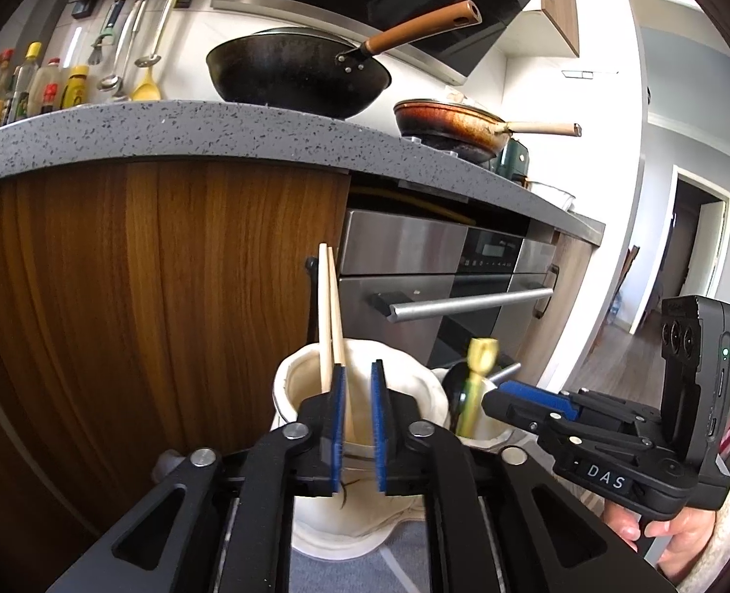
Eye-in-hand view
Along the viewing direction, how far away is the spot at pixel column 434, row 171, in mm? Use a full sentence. The distance between the lens and the spot at pixel column 434, row 171 is 305 mm.
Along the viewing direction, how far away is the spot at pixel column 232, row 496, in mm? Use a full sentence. The distance between the lens and the spot at pixel column 232, row 496 is 59 mm.
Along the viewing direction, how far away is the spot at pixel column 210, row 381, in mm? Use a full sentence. The distance between the lens and the spot at pixel column 210, row 381 is 295 mm.
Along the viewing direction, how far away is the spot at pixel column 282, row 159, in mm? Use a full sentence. The distance between the lens and the spot at pixel column 282, row 159 is 218 mm.
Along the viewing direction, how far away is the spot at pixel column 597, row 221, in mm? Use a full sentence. The distance between the lens and the spot at pixel column 597, row 221 is 833 mm.
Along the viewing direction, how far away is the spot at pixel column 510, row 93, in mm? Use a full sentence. The distance between the lens and the spot at pixel column 510, row 93 is 1027 mm.
